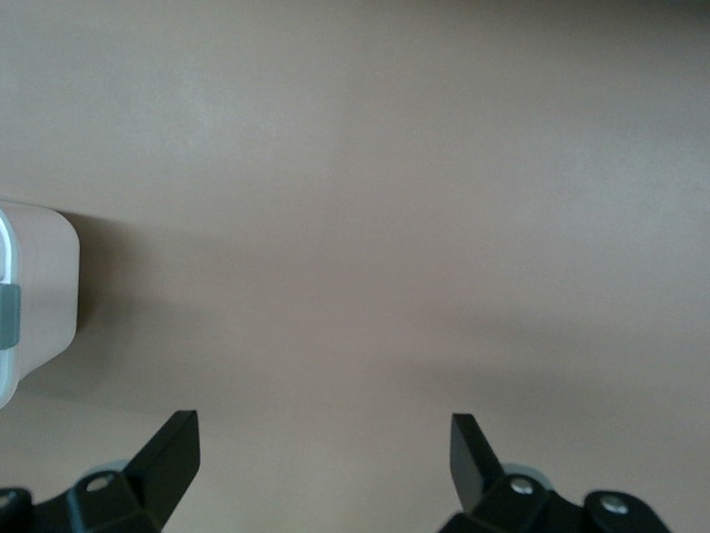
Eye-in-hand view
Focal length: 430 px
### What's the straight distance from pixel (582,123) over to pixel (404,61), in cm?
Around 22.8 cm, point to point.

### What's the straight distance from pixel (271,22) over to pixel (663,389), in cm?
Around 68.4 cm, point to point.

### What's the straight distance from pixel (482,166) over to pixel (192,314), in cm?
Around 41.7 cm, point to point.

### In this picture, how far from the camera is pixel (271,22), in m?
0.504 m or so.

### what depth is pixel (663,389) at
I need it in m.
Its depth is about 0.566 m.

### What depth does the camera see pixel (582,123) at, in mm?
Looks like 514 mm.

